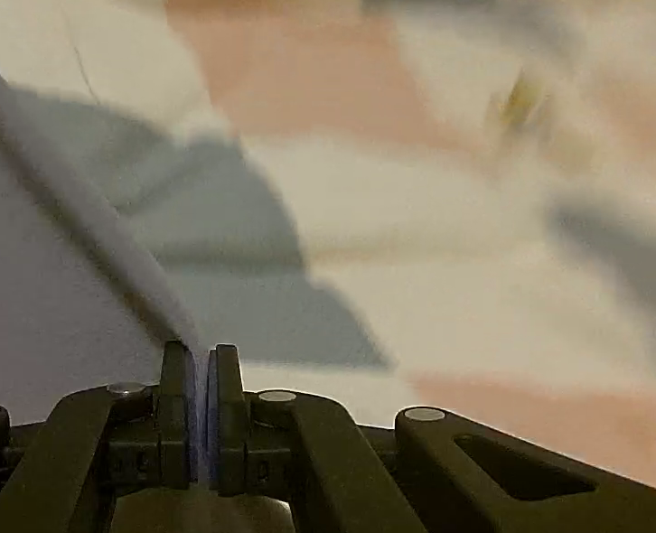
In this photo, of the point at (76,435) and the point at (250,170), the more distant one is the point at (250,170).
The point at (121,8) appears at a camera distance of 302 mm.
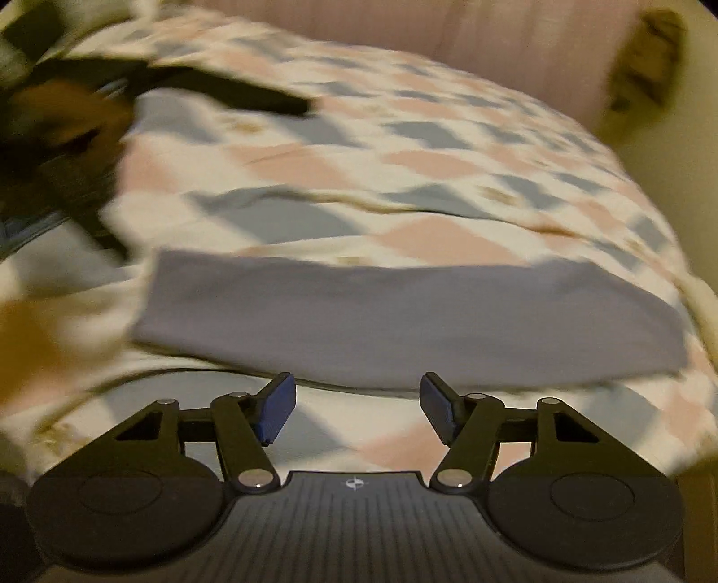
In this photo, of the point at (193,394) and the point at (555,200), the more distant one is the point at (555,200).
The point at (598,240) appears at a camera distance of 600 mm.
